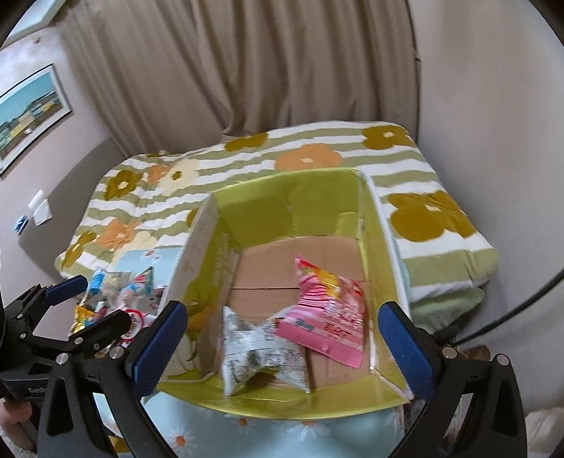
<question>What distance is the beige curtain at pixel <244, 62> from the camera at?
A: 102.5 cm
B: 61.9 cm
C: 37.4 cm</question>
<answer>A: 102.5 cm</answer>
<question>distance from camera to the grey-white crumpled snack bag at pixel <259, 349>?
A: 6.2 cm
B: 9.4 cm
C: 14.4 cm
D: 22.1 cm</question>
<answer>D: 22.1 cm</answer>
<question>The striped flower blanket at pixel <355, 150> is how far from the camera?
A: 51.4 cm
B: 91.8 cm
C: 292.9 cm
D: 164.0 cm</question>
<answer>B: 91.8 cm</answer>
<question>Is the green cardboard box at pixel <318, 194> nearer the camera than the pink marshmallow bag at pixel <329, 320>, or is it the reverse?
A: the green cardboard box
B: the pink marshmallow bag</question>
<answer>B: the pink marshmallow bag</answer>
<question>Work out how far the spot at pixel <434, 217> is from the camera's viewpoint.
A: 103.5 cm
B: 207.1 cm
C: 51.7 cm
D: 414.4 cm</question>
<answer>C: 51.7 cm</answer>
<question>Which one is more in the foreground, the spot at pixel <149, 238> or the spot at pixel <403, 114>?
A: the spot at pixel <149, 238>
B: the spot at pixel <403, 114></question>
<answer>A: the spot at pixel <149, 238></answer>
